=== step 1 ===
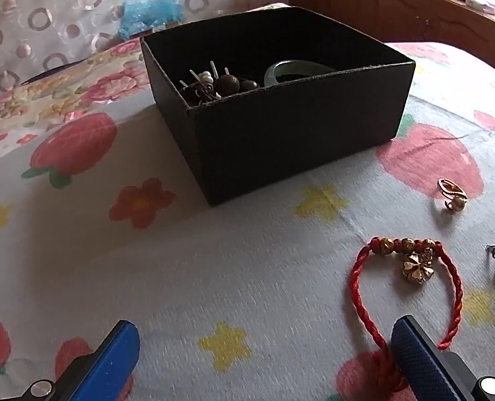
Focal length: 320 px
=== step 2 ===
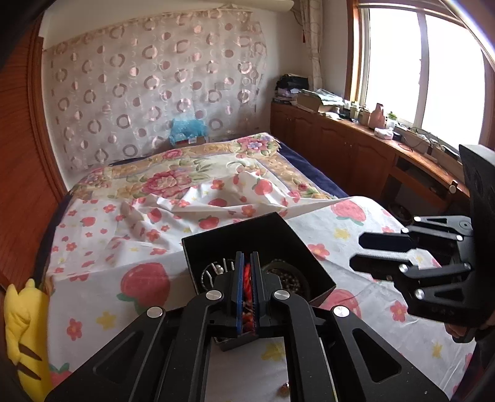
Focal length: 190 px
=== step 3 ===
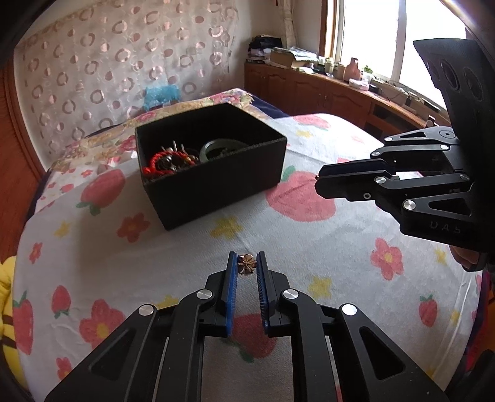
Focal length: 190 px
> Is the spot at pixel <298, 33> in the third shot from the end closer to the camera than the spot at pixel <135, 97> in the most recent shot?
yep
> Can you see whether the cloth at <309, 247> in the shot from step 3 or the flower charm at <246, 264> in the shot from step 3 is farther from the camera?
the cloth
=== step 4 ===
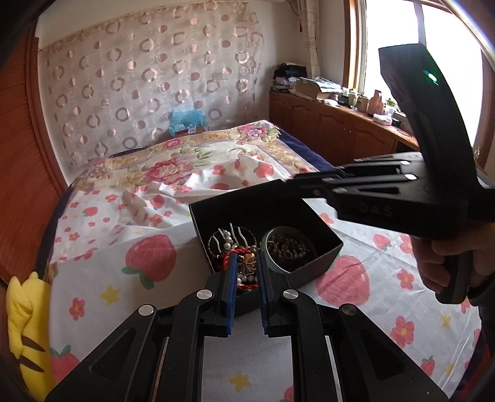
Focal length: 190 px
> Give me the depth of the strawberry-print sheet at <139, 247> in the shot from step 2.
~0.460 meters
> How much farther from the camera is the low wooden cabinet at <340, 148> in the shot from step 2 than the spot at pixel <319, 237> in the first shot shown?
1.193 meters
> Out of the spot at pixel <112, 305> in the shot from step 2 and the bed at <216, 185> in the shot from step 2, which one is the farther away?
the bed at <216, 185> in the shot from step 2
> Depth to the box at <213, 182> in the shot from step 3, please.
~0.149 meters
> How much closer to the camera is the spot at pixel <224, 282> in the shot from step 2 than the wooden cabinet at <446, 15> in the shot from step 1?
0.882 meters
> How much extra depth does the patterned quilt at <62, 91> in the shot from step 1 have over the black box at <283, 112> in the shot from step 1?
~0.809 meters
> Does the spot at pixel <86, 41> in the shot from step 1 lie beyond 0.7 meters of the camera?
yep
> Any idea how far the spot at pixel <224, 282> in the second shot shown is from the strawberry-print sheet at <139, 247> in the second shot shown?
~0.471 meters
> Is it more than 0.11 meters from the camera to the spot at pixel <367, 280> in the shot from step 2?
yep
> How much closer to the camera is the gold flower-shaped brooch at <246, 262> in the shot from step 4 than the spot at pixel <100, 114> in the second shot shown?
1.039 meters
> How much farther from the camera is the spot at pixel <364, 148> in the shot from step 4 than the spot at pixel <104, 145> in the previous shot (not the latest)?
0.306 meters
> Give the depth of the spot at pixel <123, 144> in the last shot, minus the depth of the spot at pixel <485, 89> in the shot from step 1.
1.295 meters
